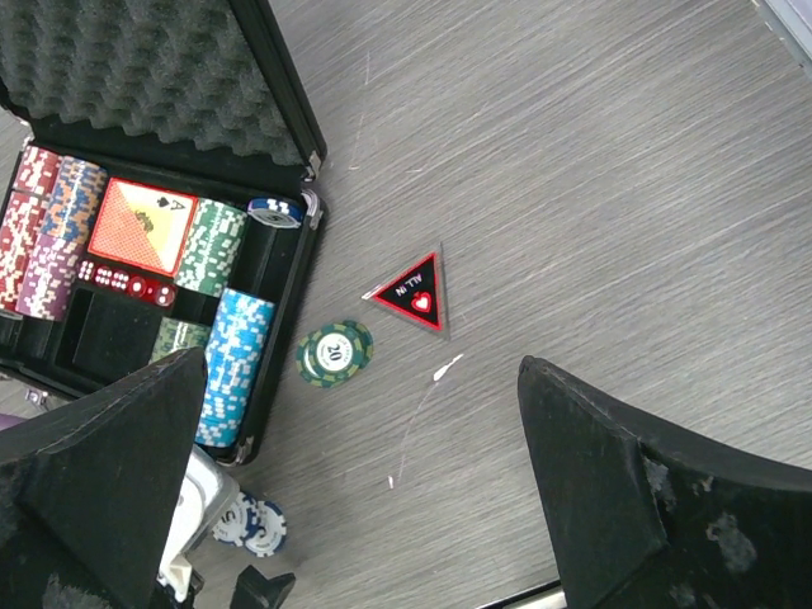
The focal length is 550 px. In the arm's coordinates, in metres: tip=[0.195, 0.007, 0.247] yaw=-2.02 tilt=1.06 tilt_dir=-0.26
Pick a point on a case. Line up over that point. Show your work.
Case: at (150, 85)
Spot straight below the gripper: (476, 379)
Error right in the picture ~ -0.199 m
Error up in the picture ~ 0.195 m
Picture right, in the arm's axes = (cos(yaw), sin(yaw)) = (cos(-2.02), sin(-2.02)) = (-0.434, -0.901)
Picture up, in the arm's axes = (-sin(yaw), cos(yaw)) = (0.901, -0.434)
Move = error right * picture right + error up * picture up = -0.199 * (-0.434, -0.901) + 0.195 * (0.901, -0.434) = (0.262, 0.095) m
Goal = tip + move = (0.195, 0.007) + (0.262, 0.095) = (0.457, 0.102) m
Length of the move = sqrt(0.262**2 + 0.095**2) = 0.279 m
Lined up before moving (within 0.02 m)? 0.279 >= 0.02, so no
